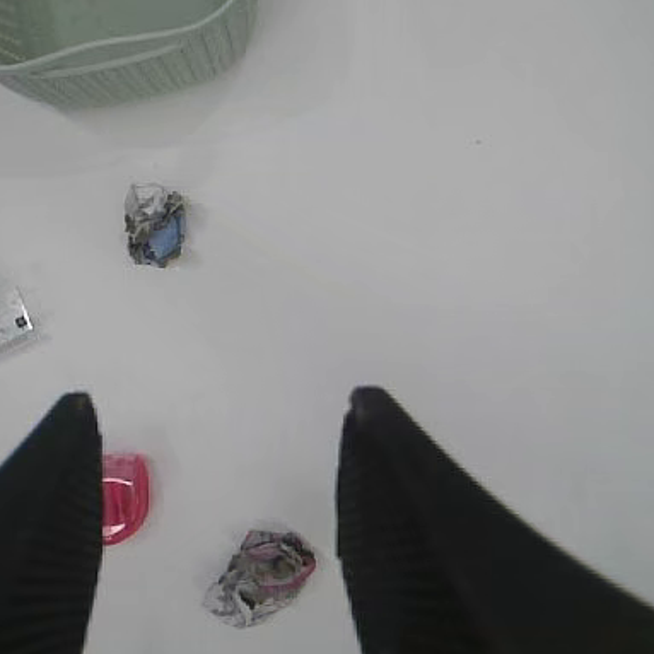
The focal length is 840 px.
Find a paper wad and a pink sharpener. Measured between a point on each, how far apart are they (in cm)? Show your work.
Paper wad: pixel (258, 574), depth ≈ 37.8 cm
Pink sharpener: pixel (123, 496), depth ≈ 40.2 cm
Offset in the image plane ≈ 6.9 cm
Depth offset = 40.2 - 37.8 = 2.4 cm
Distance = √(offset in the image plane² + depth offset²) = √(6.9² + 2.4²) = 7.3 cm
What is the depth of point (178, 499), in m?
0.415
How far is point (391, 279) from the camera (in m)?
0.417
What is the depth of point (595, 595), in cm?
7.1
